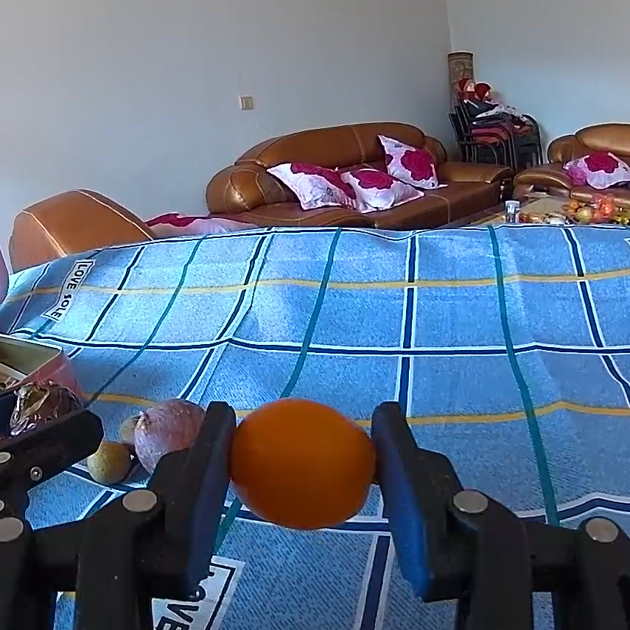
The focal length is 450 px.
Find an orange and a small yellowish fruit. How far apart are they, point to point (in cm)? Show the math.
Orange: pixel (302, 470), depth ≈ 10.1 cm
Small yellowish fruit: pixel (113, 460), depth ≈ 23.4 cm
Difference across the image ≈ 12.2 cm
Depth difference = 23.4 − 10.1 = 13.3 cm
Distance = √(difference across the image² + depth difference²) = √(12.2² + 13.3²) = 18.0 cm
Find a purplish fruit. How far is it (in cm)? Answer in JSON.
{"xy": [171, 430], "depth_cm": 21.6}
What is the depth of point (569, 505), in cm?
16.9
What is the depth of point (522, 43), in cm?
337.6
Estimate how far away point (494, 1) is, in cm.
339.7
